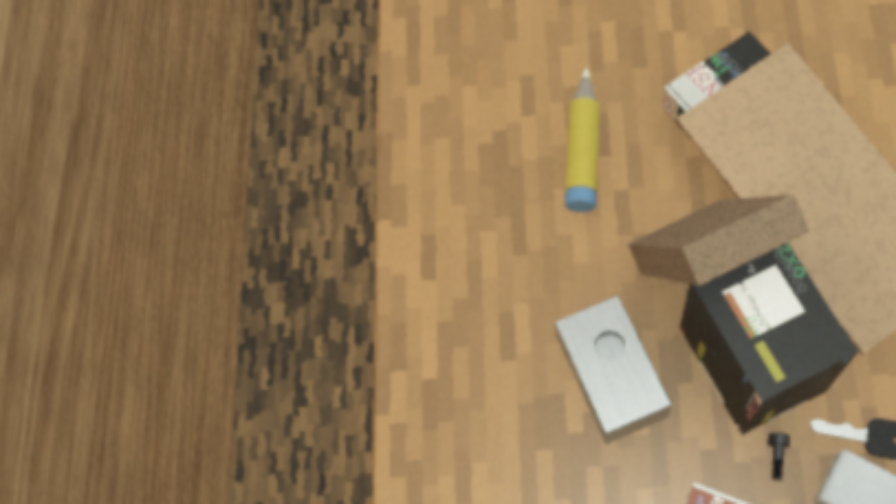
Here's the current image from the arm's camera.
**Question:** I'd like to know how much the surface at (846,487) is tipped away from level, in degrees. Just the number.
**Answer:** 1

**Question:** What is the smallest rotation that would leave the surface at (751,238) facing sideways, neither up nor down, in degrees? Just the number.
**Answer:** 63

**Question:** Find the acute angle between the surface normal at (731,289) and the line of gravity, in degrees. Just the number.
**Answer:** 0

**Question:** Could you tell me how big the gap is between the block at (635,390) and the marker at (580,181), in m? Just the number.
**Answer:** 0.060

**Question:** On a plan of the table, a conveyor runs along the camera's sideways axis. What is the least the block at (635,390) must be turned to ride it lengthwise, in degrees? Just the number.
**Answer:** 69

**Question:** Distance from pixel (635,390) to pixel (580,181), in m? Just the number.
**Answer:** 0.124

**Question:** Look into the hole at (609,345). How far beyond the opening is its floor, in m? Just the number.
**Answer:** 0.008

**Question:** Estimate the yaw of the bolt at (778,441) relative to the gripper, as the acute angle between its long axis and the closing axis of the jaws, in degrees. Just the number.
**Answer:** 83

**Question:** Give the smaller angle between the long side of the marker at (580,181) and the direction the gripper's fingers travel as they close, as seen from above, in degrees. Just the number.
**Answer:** 88

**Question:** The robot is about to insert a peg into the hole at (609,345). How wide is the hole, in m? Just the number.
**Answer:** 0.016

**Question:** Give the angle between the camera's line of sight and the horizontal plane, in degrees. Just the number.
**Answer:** 66

